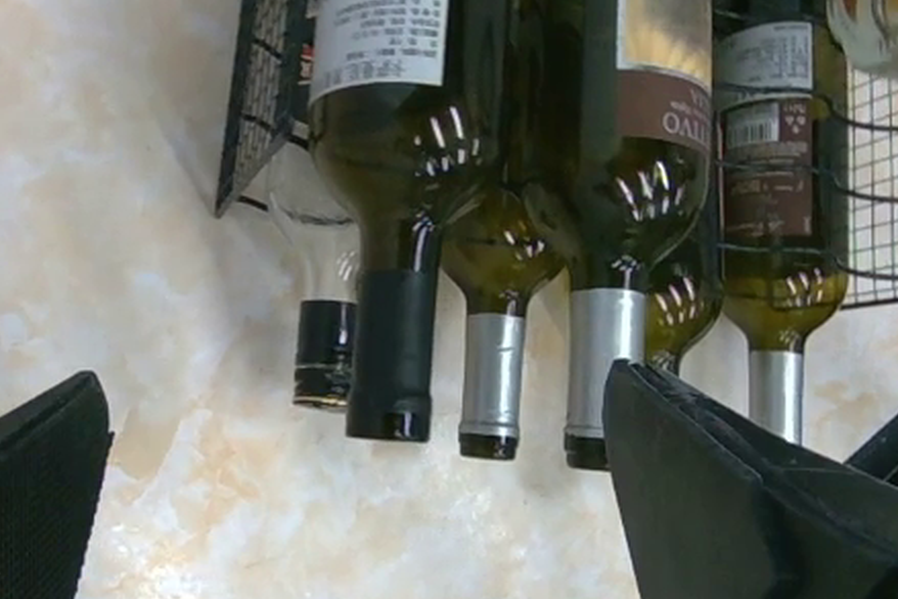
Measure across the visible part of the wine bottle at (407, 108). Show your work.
Actual span ≈ 6.5 cm
Endpoints: (312, 100), (500, 116)
Apparent span = √((500 - 312)² + (116 - 100)²) = 189 px
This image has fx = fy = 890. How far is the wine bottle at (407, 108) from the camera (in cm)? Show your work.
Depth = focal length · actual span / apparent span = 890 · 6.5 / 189 = 30.6 cm
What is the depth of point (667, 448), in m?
0.12
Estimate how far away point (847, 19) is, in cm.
33.2
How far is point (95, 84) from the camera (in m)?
0.43
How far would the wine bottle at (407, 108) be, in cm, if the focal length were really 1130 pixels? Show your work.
Depth = focal length · actual span / apparent span = 1130 · 6.5 / 189 = 38.9 cm
